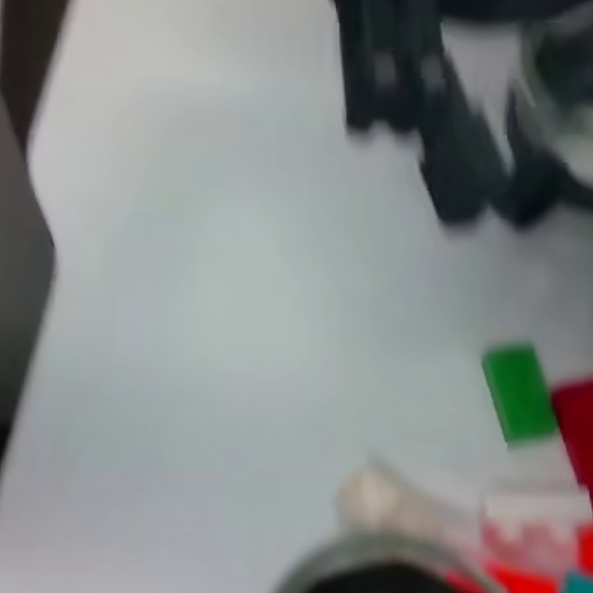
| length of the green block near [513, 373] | 3 cm |
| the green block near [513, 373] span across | 2 cm |
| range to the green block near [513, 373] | 35 cm |
